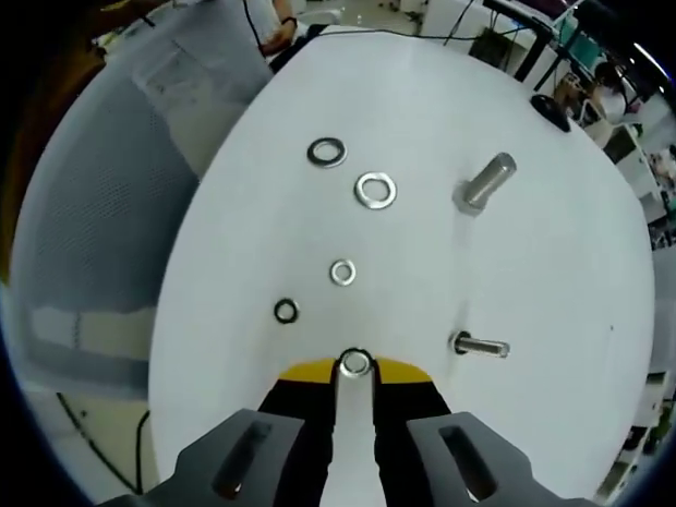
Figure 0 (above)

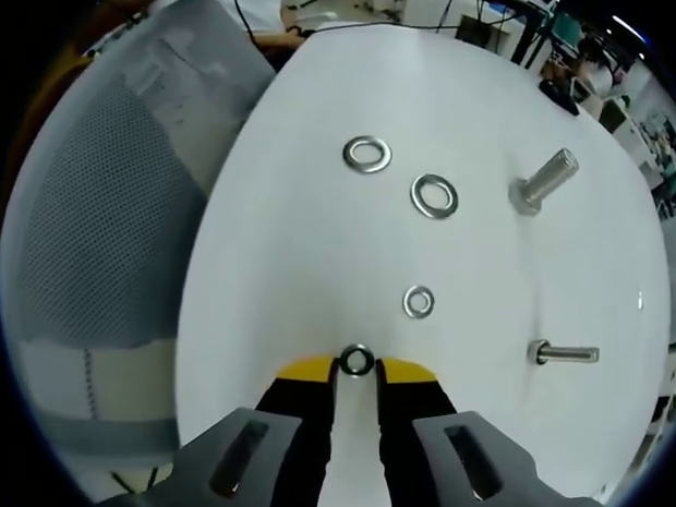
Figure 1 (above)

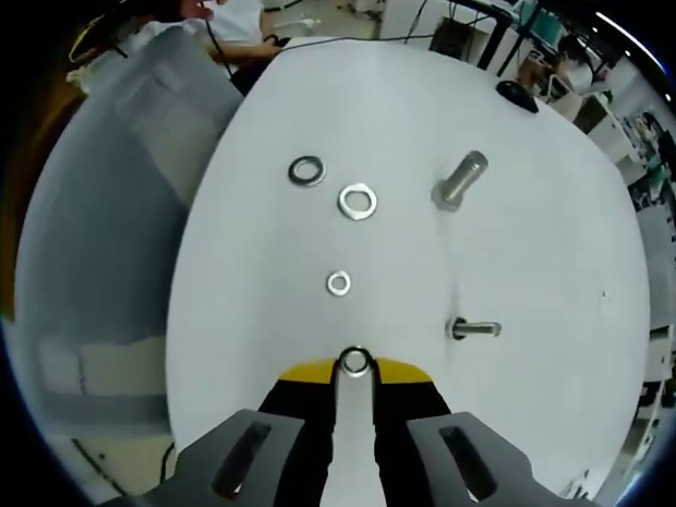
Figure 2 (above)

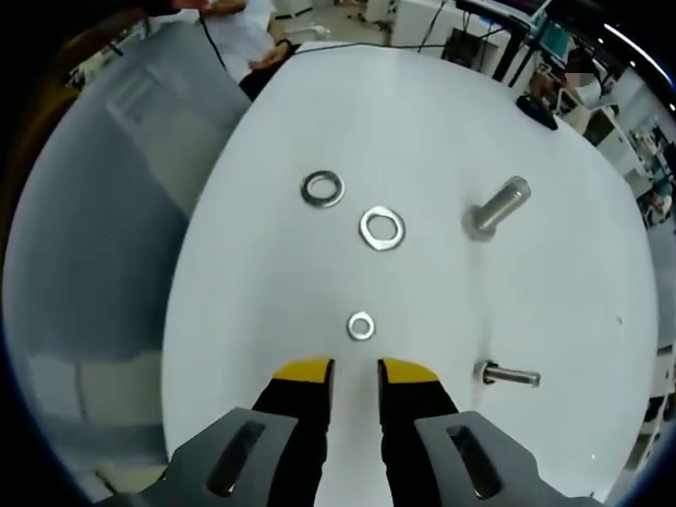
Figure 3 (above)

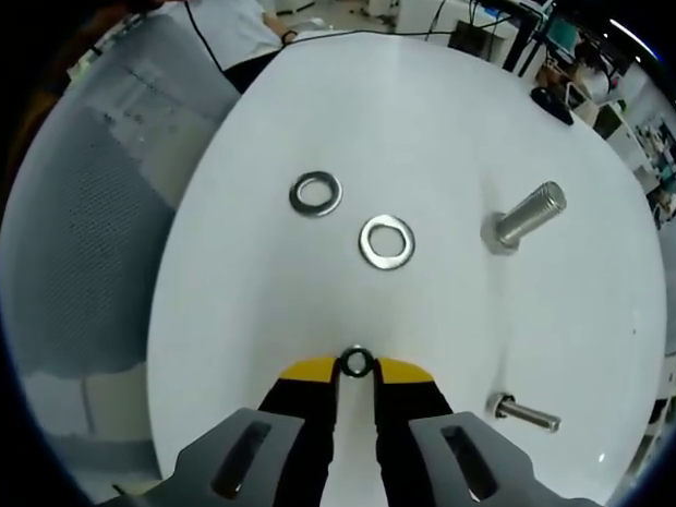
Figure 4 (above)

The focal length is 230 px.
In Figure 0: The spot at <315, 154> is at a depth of 19.6 cm.
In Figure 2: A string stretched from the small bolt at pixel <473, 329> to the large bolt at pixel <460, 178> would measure 11.8 cm.
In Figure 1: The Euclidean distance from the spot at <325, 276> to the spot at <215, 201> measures 10.3 cm.
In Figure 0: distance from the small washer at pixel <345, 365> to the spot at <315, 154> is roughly 17.3 cm
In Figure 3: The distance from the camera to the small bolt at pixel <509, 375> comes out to 10.0 cm.
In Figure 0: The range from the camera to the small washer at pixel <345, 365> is 11.4 cm.
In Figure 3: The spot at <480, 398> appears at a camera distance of 12.6 cm.
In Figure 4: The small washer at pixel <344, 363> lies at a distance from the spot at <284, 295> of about 5.3 cm.
